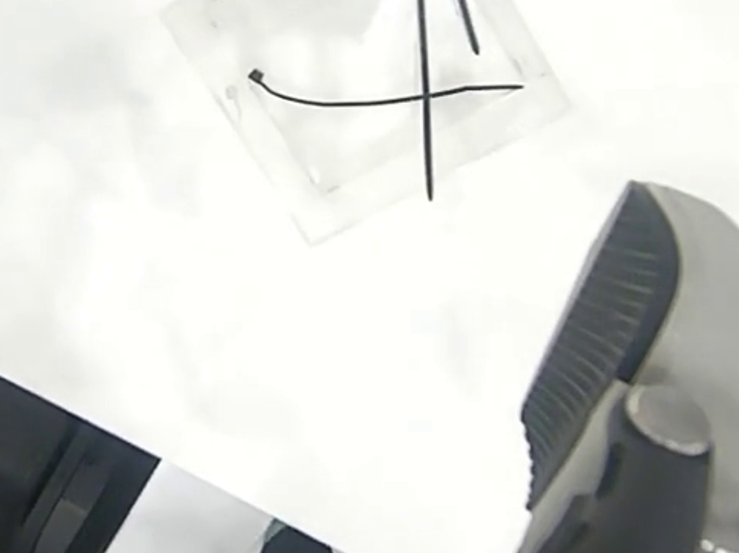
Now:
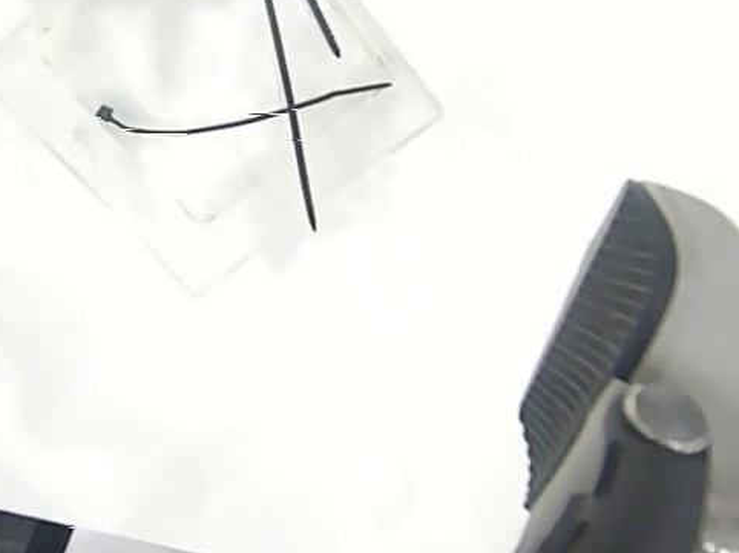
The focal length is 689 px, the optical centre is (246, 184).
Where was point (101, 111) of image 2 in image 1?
[253, 74]
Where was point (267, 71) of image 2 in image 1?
[408, 58]
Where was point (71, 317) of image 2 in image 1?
[196, 259]
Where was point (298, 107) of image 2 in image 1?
[432, 96]
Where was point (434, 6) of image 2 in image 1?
[579, 16]
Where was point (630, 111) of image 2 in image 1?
out of view
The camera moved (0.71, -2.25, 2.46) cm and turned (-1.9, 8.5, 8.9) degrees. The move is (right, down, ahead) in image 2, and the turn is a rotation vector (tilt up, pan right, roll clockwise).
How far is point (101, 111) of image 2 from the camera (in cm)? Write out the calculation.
Match in image 1: (253, 74)
Lens distortion: small
With the camera's turn undone = (253, 74) rotated by (1.9, -8.5, -8.9) degrees = (131, 57)
Shift in y = 57 - 111 = -54 px
Pixels from centre = 57 - 184 = -127 px
Depth = (focal length * move down - pixels from centre * move ahead) / shift = (689 * (-2.25) - (-127) * 2.46) / (-54) = (-1550.25 - (-312.42)) / (-54) = -1237.83 / (-54) = 22.9 cm
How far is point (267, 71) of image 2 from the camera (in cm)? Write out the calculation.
Match in image 1: (408, 58)
Lens distortion: small
With the camera's turn undone = (408, 58) rotated by (1.9, -8.5, -8.9) degrees = (281, 22)
Shift in y = 22 - 71 = -49 px
Pixels from centre = 22 - 184 = -162 px
Depth = (focal length * move down - pixels from centre * move ahead) / shift = (689 * (-2.25) - (-162) * 2.46) / (-49) = (-1550.25 - (-398.52)) / (-49) = -1151.73 / (-49) = 23.5 cm
